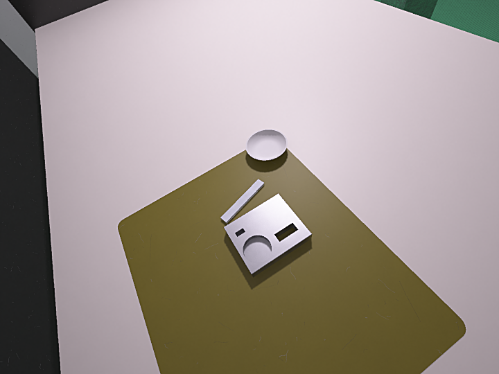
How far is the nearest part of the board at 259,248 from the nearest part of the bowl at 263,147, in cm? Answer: 8.0 centimetres
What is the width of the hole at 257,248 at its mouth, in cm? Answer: 4.6 centimetres
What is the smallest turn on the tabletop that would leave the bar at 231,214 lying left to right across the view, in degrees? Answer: 48 deg
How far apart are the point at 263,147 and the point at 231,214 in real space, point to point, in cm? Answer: 16.5 centimetres
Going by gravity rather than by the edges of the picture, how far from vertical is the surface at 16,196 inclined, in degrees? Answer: 0 deg
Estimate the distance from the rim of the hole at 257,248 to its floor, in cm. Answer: 0.9 centimetres
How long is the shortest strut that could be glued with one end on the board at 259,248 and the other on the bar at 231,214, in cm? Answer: 1.3 centimetres
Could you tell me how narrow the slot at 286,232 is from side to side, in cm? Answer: 1.5 centimetres
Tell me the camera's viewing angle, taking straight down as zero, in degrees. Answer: 35 deg
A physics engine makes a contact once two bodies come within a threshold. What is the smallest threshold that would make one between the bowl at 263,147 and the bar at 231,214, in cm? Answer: 3.9 centimetres
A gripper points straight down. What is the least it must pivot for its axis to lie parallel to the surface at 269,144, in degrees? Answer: 89 deg
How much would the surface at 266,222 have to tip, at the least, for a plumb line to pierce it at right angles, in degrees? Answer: 0 deg
